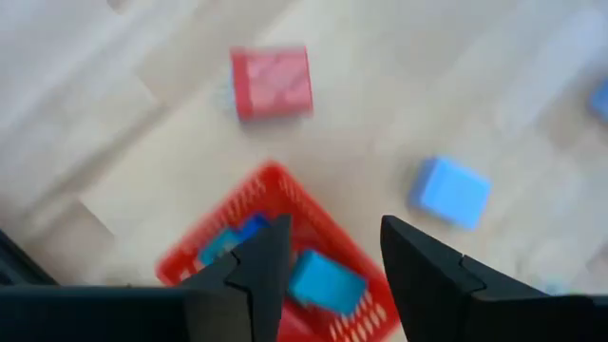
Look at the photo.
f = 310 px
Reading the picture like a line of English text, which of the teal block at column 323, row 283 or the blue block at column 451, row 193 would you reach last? The blue block
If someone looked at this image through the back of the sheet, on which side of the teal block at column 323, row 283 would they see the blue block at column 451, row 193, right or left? Left
